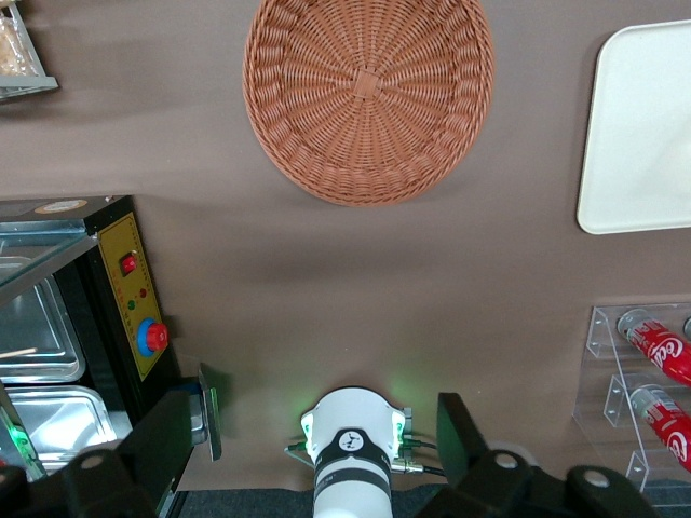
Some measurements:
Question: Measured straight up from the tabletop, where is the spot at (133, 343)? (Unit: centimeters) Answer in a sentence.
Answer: The spot at (133, 343) is 10.9 cm above the tabletop.

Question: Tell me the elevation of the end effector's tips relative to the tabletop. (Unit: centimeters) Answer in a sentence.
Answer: To bring its tips level with the tabletop, the hand must descend 46.1 cm.

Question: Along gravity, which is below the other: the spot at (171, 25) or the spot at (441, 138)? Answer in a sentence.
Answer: Of the spot at (171, 25) and the spot at (441, 138), the spot at (171, 25) is lower.

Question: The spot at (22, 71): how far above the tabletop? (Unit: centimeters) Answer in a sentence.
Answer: Relative to the tabletop, the height of the spot at (22, 71) is 2.6 cm.

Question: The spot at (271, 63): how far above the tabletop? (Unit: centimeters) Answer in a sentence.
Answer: Measured up from the tabletop, the spot at (271, 63) is at 2.9 cm.

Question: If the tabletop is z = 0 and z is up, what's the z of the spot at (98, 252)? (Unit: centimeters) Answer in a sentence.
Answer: Measured up from the tabletop, the spot at (98, 252) is at 12.3 cm.

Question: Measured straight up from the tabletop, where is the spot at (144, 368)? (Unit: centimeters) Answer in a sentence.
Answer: The spot at (144, 368) is 10.2 cm above the tabletop.

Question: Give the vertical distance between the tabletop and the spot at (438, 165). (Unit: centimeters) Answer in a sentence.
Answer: Measured up from the tabletop, the spot at (438, 165) is at 4.5 cm.

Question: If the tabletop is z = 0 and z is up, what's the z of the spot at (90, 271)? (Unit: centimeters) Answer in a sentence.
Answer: The spot at (90, 271) is 13.8 cm above the tabletop.

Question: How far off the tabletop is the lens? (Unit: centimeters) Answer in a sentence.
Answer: The camera is 58.7 cm above the tabletop.

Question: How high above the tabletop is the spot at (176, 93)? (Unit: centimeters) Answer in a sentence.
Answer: Measured up from the tabletop, the spot at (176, 93) is at 0.0 cm.

